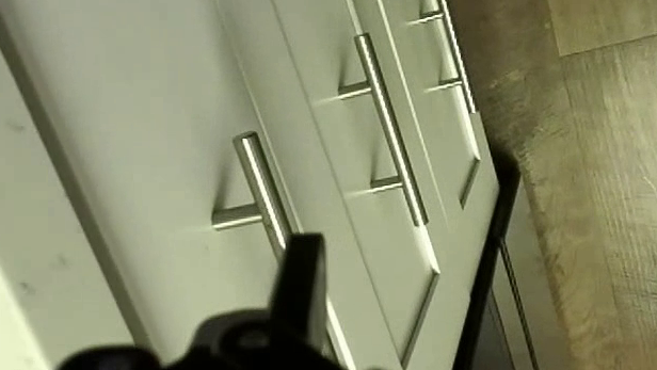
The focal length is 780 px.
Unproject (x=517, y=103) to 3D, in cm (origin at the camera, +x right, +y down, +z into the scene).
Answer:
(27.2, -11.6, 110.3)

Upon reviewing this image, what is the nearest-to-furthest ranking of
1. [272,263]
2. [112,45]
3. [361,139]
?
[112,45]
[272,263]
[361,139]

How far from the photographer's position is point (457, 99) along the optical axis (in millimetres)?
924

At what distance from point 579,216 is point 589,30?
27.6 centimetres

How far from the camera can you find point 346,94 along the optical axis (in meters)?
0.58

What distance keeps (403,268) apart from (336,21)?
0.661 ft

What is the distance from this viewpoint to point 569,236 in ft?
3.77

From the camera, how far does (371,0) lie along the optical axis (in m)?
0.69

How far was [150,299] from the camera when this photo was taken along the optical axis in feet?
1.06

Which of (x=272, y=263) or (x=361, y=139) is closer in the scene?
(x=272, y=263)

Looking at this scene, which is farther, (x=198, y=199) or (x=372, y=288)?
(x=372, y=288)

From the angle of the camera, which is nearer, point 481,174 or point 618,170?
point 481,174

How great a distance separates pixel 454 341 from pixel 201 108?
0.39 metres

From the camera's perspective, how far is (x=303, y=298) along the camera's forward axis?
0.427ft

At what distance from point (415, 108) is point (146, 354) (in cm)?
65.9

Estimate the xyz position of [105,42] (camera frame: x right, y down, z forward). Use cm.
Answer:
(-9.0, -5.8, 32.6)

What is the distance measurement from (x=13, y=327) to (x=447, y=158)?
0.62 meters

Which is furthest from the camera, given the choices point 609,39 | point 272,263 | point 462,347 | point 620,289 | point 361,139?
point 620,289

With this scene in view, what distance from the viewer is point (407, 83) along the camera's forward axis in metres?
0.75

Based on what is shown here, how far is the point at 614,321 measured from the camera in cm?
117.1

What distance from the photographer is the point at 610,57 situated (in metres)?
1.04

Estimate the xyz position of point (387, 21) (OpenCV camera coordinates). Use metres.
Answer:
(0.056, -0.152, 0.729)

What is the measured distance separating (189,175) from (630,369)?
102.8 centimetres
